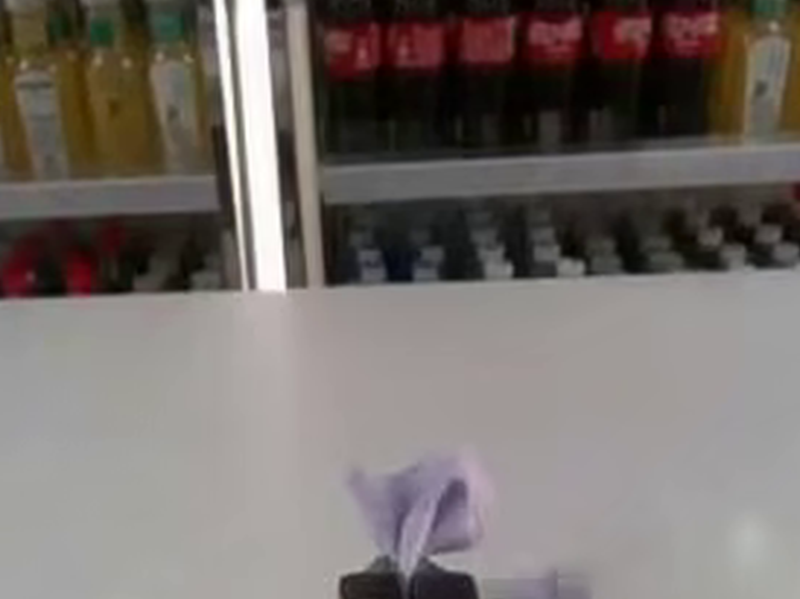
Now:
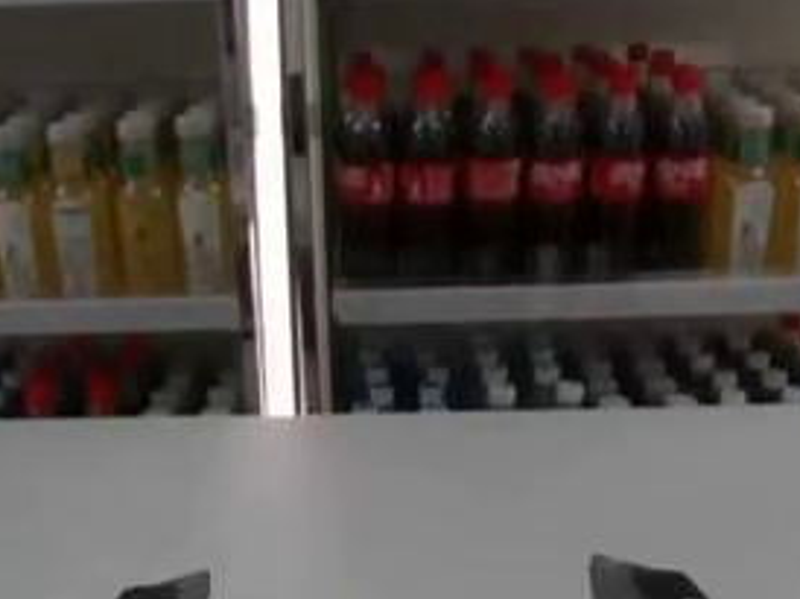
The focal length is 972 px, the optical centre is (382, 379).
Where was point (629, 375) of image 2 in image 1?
[633, 251]
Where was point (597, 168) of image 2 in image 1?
[599, 24]
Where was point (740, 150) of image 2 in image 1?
[755, 2]
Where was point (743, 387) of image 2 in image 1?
[752, 260]
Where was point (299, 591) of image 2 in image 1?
[256, 483]
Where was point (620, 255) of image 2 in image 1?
[623, 122]
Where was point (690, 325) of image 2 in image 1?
[698, 197]
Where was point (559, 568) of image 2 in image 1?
[543, 452]
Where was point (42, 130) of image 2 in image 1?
out of view
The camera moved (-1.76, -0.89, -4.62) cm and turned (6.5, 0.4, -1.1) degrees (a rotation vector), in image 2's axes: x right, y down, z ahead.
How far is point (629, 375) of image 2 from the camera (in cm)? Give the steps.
Same point in image 1: (633, 251)
Lens distortion: small
Corrected for the turn = (633, 251) rotated by (-6.5, -0.4, 1.1) degrees = (625, 367)
Parallax in y = 367 - 375 = -8 px, too small to triangulate
Depth: about 128.4 cm
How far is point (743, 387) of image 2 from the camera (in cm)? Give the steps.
Same point in image 1: (752, 260)
Lens distortion: small
Corrected for the turn = (752, 260) rotated by (-6.5, -0.4, 1.1) degrees = (743, 378)
Parallax in y = 378 - 387 = -9 px, too small to triangulate
Depth: about 121.7 cm
